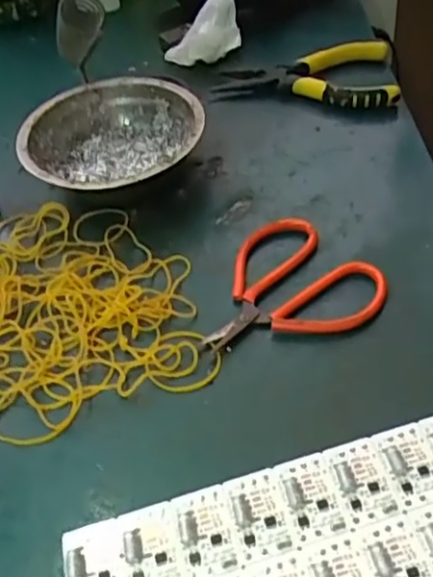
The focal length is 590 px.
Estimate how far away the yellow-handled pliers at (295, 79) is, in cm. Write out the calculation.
Opposite edges: (218, 74), (392, 56)
Real size across the view ≈ 14.1 cm
Apparent size = √((392 - 218)² + (74 - 56)²) = 175 px
Depth = focal length · real size / apparent size = 590 · 14.1 / 175 = 47.5 cm
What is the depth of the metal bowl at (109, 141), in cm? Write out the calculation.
Opposite edges: (16, 156), (205, 112)
Real size across the view ≈ 14.0 cm
Apparent size = √((205 - 16)² + (156 - 112)²) = 194 px
Depth = focal length · real size / apparent size = 590 · 14.0 / 194 = 42.6 cm
